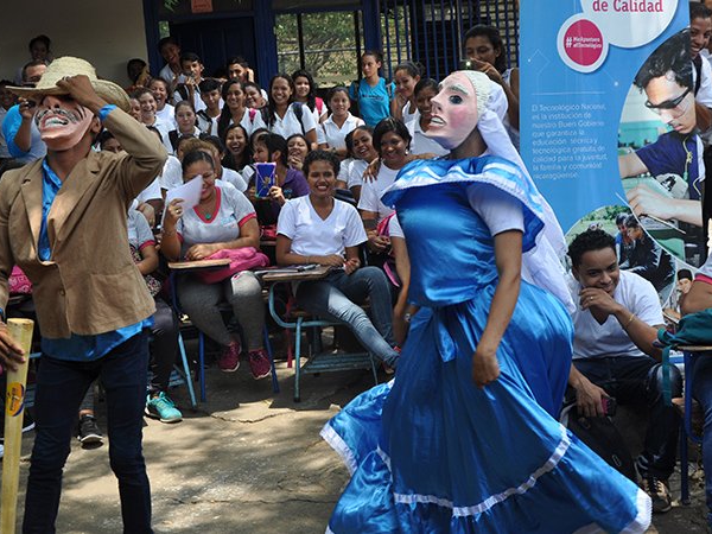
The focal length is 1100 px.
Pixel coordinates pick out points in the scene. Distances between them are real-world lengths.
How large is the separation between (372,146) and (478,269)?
435 centimetres

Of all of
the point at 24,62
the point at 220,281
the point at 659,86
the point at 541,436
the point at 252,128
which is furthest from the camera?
the point at 24,62

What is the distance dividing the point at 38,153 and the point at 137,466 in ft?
17.5

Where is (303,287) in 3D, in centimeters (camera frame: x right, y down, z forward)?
(-34, 13, 711)

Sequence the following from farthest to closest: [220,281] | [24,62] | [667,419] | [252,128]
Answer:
1. [24,62]
2. [252,128]
3. [220,281]
4. [667,419]

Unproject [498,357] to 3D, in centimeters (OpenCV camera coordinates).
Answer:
(51, 32, 390)

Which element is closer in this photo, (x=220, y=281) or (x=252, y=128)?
(x=220, y=281)

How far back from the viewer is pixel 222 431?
6.34 meters

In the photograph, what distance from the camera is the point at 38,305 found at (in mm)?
4123

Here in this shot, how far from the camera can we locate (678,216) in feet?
19.5

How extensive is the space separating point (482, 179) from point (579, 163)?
2187 mm

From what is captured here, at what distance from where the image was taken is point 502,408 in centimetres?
386

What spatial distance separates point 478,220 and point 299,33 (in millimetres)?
10129

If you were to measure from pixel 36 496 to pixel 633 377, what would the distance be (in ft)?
8.98

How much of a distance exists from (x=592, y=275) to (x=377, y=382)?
7.44 ft

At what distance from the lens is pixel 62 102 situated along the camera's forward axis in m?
4.05

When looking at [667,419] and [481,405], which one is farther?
[667,419]

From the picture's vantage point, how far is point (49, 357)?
164 inches

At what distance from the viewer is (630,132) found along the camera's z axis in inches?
231

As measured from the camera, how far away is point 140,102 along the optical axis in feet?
30.7

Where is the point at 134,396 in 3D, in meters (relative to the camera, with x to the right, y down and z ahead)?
(-0.84, 0.49, 4.15)

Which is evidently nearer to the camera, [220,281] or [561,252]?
[561,252]

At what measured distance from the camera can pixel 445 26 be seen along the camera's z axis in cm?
1356
